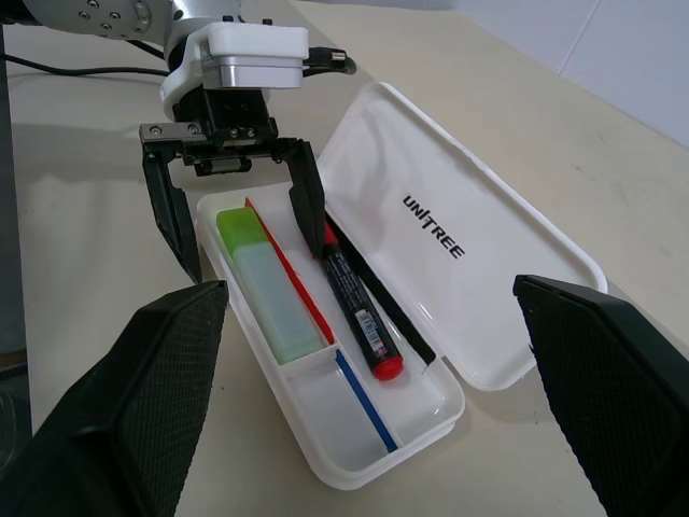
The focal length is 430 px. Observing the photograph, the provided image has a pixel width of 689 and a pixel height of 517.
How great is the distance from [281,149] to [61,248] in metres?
0.143

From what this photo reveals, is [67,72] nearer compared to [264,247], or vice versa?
[264,247]

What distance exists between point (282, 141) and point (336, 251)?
0.079 metres

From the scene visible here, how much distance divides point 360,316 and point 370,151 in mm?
119

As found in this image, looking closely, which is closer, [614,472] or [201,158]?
[614,472]

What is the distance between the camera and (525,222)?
22.9 centimetres

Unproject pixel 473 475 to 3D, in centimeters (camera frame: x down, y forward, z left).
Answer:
(10.7, 20.9, -6.6)

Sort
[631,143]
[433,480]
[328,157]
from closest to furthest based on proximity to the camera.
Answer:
1. [433,480]
2. [328,157]
3. [631,143]

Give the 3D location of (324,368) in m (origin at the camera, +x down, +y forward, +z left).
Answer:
(0.060, 0.231, 0.008)

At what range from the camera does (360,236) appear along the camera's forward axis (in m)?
0.307

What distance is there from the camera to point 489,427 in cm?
22.9

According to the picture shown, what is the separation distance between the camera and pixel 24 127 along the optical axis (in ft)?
1.026

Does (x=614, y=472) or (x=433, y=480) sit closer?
(x=614, y=472)

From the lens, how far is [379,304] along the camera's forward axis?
0.275m

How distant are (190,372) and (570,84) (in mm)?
808

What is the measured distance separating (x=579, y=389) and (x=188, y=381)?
70 millimetres

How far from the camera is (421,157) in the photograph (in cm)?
27.2

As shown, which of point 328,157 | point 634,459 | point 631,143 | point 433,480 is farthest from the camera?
point 631,143

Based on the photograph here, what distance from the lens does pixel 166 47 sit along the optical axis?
25.1 centimetres

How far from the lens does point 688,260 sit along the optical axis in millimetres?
393

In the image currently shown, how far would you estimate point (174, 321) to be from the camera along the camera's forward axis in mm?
72

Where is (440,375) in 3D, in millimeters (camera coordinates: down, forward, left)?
(66, 241, -58)
